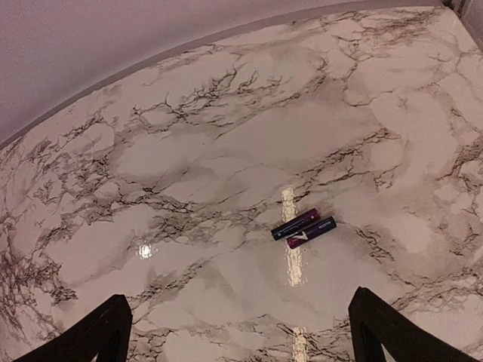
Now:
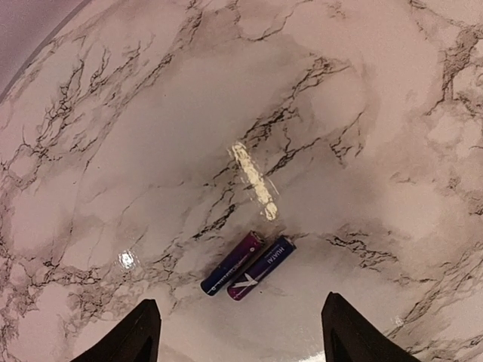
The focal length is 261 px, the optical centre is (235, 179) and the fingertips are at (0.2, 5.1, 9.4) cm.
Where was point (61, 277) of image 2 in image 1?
[155, 202]
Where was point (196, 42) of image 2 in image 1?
[317, 93]
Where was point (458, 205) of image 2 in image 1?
[442, 241]
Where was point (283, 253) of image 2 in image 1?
[329, 225]
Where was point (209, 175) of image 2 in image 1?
[300, 170]
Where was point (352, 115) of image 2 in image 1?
[391, 165]
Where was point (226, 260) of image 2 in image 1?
[294, 219]
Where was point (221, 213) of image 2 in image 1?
[300, 193]
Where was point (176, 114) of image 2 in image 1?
[293, 129]
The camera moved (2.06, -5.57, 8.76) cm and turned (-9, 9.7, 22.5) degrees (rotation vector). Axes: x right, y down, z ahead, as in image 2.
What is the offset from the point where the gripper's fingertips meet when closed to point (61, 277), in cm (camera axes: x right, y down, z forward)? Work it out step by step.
Match in image 1: (155, 202)
Lens distortion: too large to triangulate
Estimated depth ~ 16.9 cm
Right of the camera ~ -14.2 cm
Down from the camera ~ 8.1 cm
Offset = (right, down, depth) - fingertips = (-14.2, 8.1, 16.9) - (0.2, 5.1, 9.4) = (-14.4, 3.0, 7.5) cm
Between the fingers? no
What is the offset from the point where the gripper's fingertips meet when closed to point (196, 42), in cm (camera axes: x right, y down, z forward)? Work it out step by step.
Match in image 1: (317, 93)
Lens distortion: too large to triangulate
Estimated depth ~ 14.7 cm
Right of the camera ~ -2.4 cm
Down from the camera ~ -8.6 cm
Offset = (right, down, depth) - fingertips = (-2.4, -8.6, 14.7) - (0.2, 5.1, 9.4) = (-2.6, -13.7, 5.3) cm
Between the fingers? no
